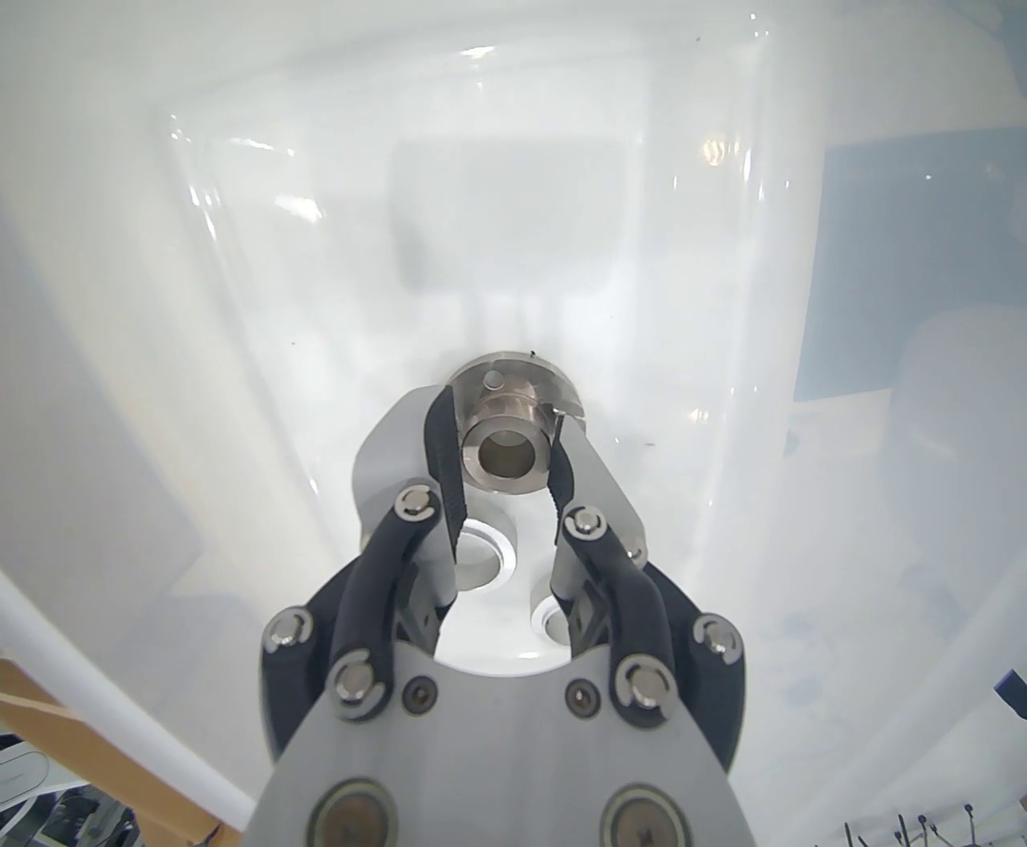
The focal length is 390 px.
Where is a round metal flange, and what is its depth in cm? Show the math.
Location: (511, 398)
Opposite edges: (508, 352), (531, 491)
Span in the image = sqrt((531 - 508)^2 + (491 - 352)^2) = 141 px
Physical span ≈ 4.9 cm
Distance from the camera = focal length * physical span / span in the image = 390 * 4.9 / 141 = 13.6 cm
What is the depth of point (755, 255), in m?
0.116
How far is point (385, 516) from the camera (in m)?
0.088
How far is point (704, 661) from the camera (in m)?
0.066
